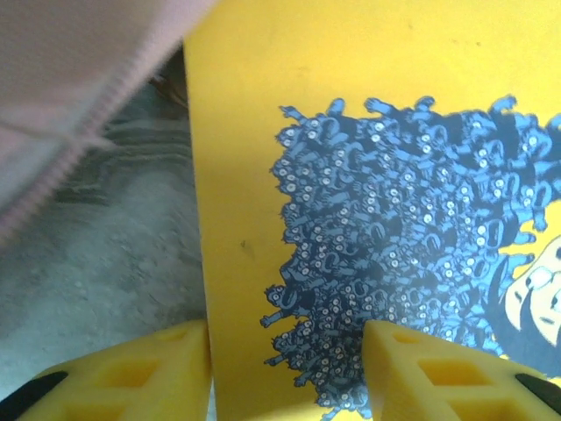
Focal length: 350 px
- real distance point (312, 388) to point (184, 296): 4.3cm
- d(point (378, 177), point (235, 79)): 4.1cm
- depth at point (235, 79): 7.6cm
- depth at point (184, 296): 9.7cm
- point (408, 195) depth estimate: 8.5cm
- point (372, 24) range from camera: 7.8cm
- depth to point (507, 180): 8.8cm
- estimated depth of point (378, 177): 8.4cm
